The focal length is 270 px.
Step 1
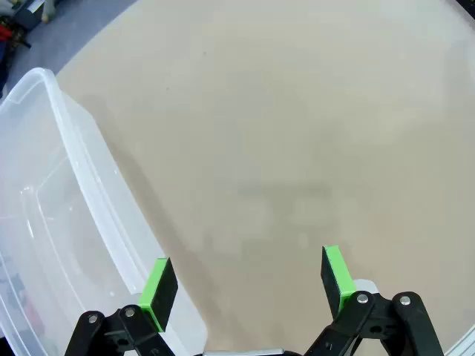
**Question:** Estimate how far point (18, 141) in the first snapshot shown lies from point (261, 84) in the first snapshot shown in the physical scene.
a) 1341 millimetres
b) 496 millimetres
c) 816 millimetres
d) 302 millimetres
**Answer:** d)

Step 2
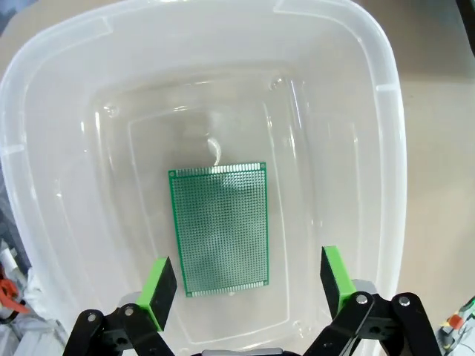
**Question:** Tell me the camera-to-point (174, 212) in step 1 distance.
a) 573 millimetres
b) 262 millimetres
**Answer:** b)

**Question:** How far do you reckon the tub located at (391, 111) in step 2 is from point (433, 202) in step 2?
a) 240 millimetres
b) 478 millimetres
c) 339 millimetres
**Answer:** a)

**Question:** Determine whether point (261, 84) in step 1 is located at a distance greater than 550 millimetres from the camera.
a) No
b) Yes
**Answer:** a)

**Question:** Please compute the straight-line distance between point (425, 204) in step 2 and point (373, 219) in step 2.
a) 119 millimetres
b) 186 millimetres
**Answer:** b)

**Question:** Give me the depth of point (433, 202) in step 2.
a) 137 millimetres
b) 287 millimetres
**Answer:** b)

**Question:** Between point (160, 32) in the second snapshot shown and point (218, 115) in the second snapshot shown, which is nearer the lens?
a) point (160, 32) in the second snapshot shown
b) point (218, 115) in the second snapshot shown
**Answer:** a)

